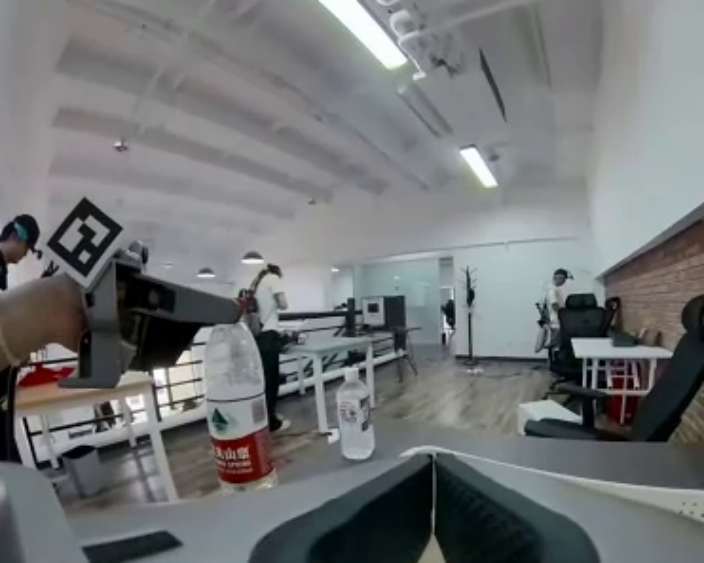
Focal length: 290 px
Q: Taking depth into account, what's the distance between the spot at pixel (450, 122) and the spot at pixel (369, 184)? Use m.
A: 3.14
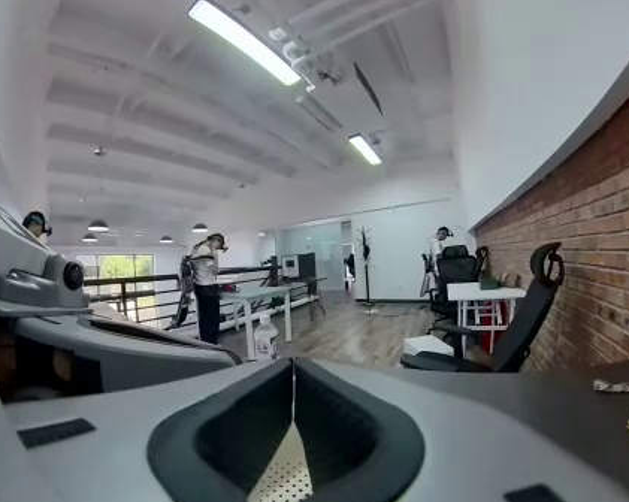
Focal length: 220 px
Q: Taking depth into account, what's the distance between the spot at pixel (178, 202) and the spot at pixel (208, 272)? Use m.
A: 4.20
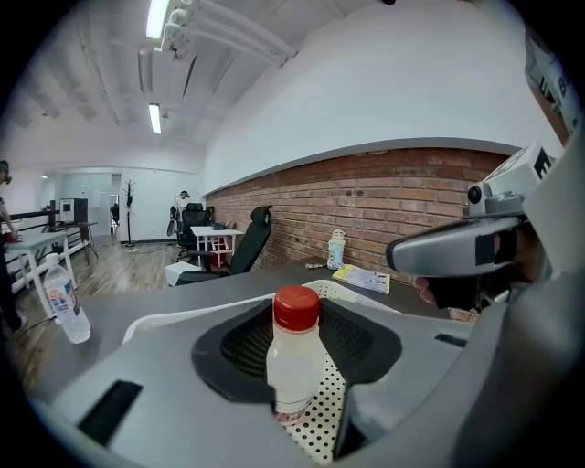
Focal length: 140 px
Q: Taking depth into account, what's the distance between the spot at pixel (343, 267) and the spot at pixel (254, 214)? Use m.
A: 0.84
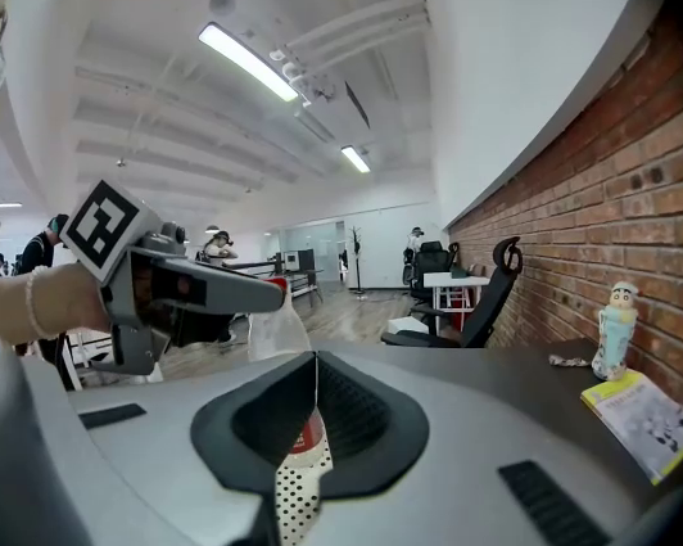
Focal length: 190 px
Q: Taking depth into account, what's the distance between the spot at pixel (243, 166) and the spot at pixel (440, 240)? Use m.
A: 5.14
